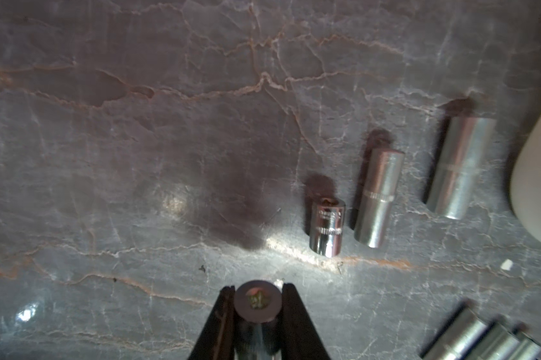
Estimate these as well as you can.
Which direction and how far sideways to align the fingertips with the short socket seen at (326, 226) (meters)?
right by 0.034
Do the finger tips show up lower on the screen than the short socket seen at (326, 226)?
yes
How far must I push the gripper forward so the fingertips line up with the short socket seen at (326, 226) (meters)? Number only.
0.022
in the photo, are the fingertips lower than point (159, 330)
no
